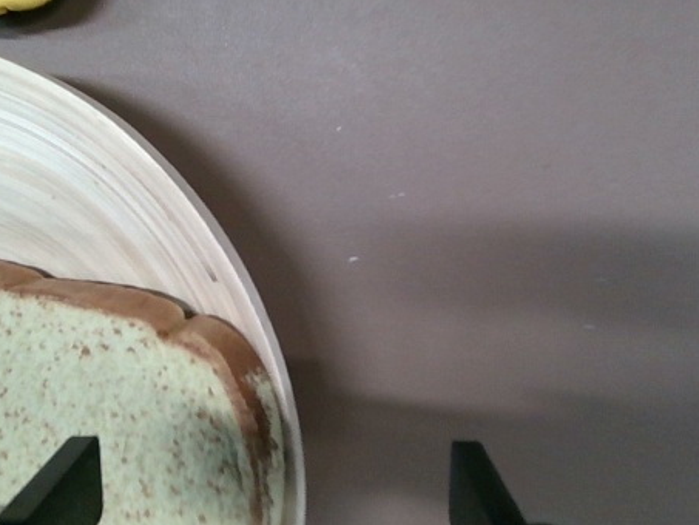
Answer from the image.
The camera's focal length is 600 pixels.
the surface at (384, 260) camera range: 22 centimetres.
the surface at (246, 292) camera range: 19 centimetres.
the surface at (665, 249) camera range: 20 centimetres.
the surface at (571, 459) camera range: 22 centimetres.
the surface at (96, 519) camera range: 15 centimetres.
